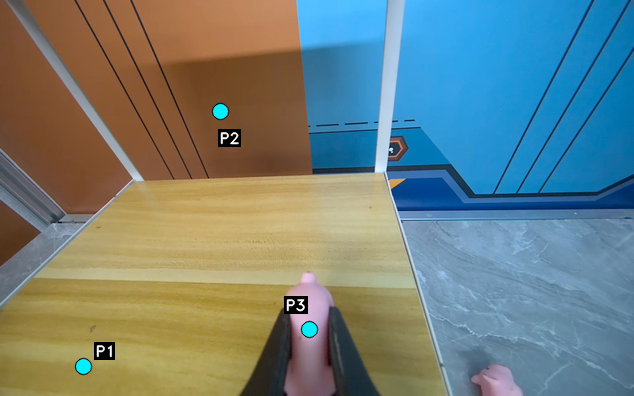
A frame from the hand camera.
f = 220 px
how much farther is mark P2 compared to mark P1 ~222 mm
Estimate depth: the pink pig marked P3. ~80 mm
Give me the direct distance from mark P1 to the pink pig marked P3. ~143 mm
